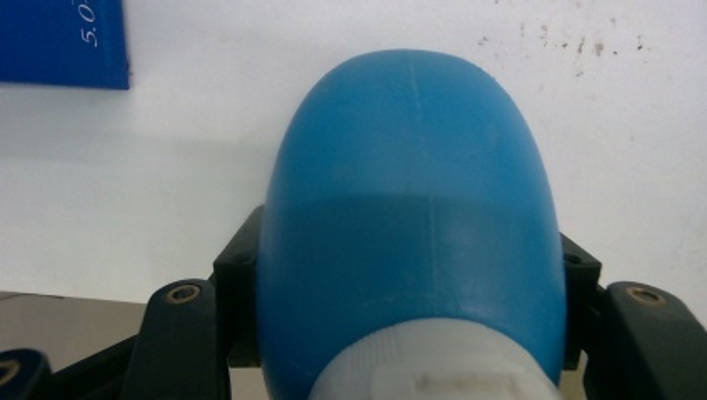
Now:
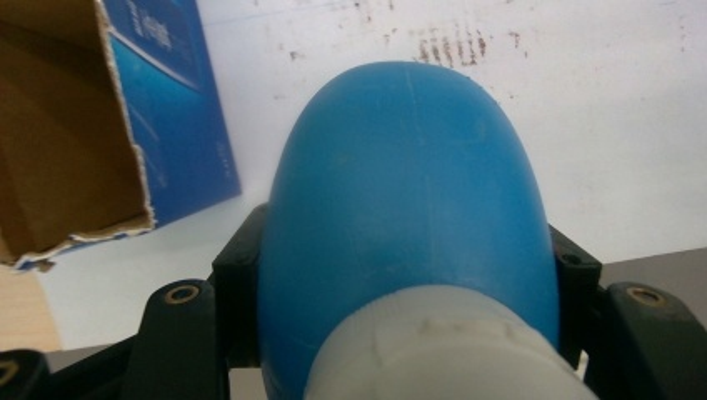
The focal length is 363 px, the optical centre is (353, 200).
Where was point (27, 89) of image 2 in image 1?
out of view
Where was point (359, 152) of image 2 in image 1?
moved
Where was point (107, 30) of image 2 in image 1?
out of view
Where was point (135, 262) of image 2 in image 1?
out of view
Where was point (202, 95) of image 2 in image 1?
out of view
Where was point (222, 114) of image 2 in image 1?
out of view
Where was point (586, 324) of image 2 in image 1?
on the gripper
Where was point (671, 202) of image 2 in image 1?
out of view
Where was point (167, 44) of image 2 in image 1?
out of view
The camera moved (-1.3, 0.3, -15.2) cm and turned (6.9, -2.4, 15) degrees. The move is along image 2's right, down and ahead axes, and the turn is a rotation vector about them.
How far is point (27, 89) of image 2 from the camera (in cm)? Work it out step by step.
In image 1: out of view, so can't triangulate
Depth by eye ≈ 24.2 cm
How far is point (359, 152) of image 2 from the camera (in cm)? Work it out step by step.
In image 1: it moved, so can't triangulate
Depth by eye ≈ 7.4 cm
